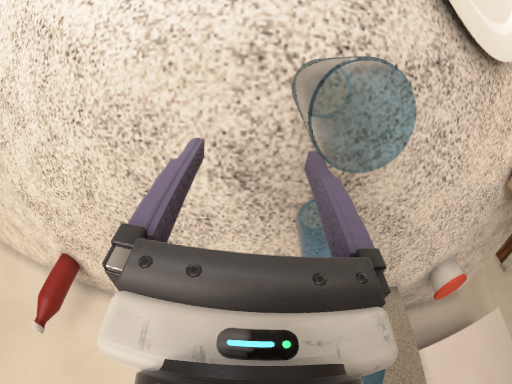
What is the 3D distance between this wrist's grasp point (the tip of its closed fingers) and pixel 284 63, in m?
0.09

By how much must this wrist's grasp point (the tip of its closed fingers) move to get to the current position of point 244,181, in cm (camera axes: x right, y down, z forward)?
(-1.3, 1.8, 8.2)

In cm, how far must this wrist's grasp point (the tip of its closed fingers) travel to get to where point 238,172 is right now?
7.8

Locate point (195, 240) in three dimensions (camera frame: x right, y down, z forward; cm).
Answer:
(-9.2, 7.4, 31.2)

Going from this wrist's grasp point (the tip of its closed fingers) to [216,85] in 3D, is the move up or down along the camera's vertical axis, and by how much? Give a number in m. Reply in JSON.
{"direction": "up", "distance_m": 0.070}

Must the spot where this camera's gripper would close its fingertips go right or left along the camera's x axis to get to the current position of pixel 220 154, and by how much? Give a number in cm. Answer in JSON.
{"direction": "left", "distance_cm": 3.8}

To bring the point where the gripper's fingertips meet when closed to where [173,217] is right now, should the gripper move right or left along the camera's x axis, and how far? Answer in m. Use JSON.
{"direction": "left", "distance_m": 0.042}

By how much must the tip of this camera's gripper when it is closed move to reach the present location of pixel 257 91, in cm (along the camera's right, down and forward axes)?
(0.2, -6.4, 2.1)

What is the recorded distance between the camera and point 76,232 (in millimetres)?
323

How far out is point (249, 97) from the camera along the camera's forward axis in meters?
0.19

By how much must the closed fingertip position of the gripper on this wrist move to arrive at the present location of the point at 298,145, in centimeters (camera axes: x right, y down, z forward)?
(4.5, -1.9, 5.4)

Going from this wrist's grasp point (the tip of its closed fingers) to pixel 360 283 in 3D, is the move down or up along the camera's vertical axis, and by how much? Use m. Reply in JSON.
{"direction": "down", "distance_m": 0.059}

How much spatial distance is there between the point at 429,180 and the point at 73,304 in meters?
0.88

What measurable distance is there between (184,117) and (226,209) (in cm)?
12.7

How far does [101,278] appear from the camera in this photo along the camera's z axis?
431mm

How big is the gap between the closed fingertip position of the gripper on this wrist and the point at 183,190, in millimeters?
70

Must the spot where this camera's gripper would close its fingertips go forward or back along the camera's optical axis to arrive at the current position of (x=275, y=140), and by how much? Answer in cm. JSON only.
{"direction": "forward", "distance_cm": 5.1}

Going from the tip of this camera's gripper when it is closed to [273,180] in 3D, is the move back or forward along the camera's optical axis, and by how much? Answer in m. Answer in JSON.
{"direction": "forward", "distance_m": 0.081}

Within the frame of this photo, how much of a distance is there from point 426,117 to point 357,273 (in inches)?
9.51

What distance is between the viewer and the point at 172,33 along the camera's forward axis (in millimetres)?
150
